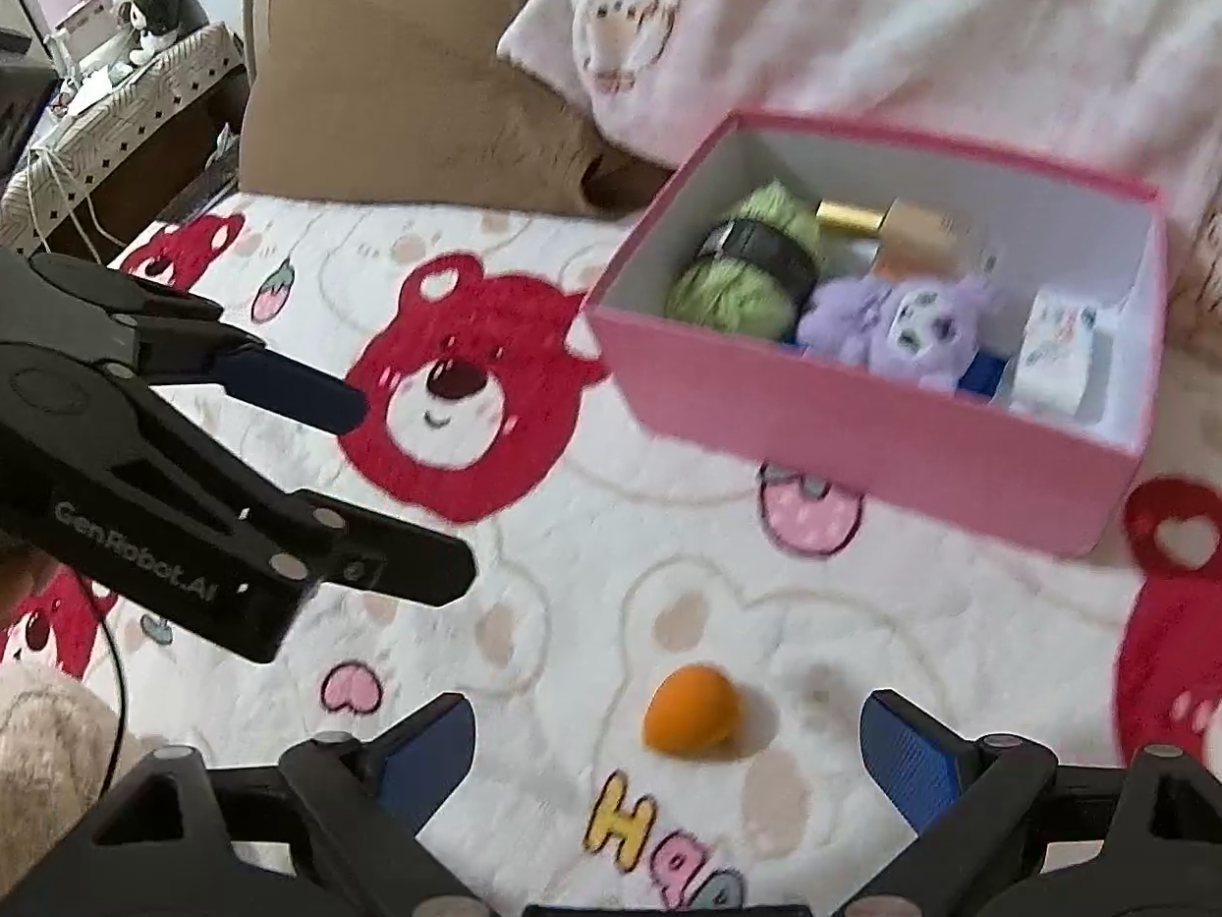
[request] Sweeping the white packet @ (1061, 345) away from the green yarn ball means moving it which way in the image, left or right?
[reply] right
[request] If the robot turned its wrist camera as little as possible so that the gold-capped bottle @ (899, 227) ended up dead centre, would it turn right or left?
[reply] right
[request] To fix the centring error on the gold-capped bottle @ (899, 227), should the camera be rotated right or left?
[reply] right
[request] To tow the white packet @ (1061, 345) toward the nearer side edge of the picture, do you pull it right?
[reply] yes
